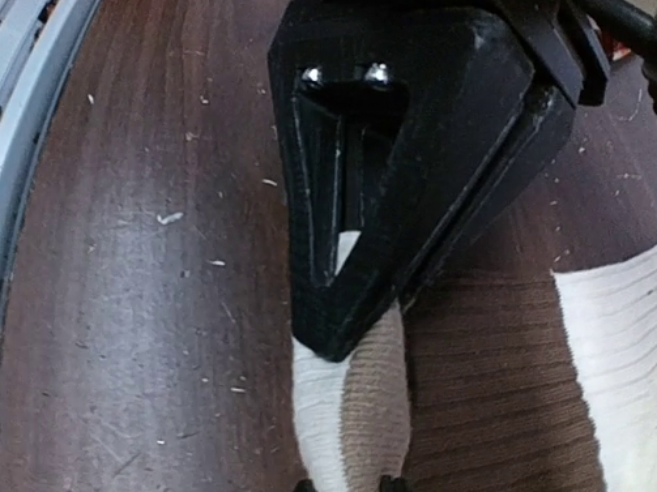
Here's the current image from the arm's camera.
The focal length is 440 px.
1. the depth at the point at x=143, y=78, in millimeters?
152
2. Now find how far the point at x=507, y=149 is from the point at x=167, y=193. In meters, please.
0.099
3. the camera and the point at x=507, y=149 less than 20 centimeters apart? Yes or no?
yes
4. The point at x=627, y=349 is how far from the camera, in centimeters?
12.7
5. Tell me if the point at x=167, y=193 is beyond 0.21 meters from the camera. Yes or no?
no
